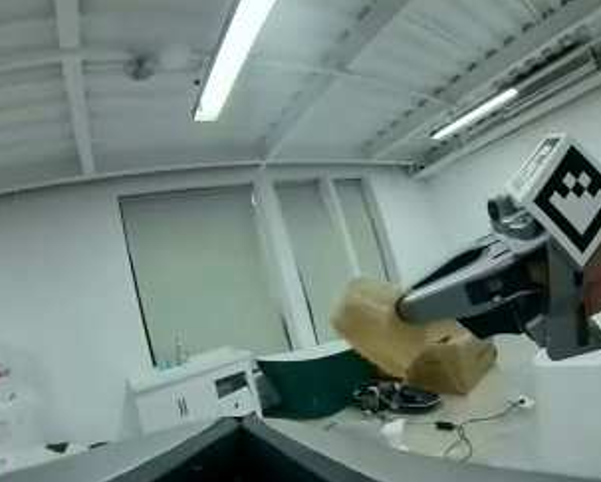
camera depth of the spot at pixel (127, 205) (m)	2.67
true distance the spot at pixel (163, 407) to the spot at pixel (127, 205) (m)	1.96
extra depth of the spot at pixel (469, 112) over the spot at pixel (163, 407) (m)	1.57
